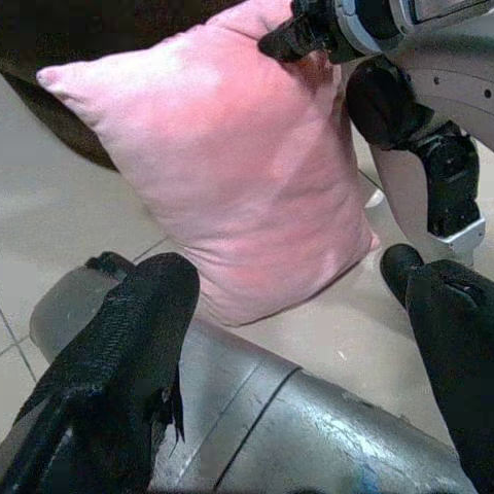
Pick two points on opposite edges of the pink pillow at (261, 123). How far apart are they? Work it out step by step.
Physical span ≈ 23.8 cm
Edges: (146, 204), (338, 70)
Span in the image = √((338 - 146)² + (204 - 70)²) = 234 px
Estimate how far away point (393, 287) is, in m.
0.611
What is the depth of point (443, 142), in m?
0.387
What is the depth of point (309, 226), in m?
0.498
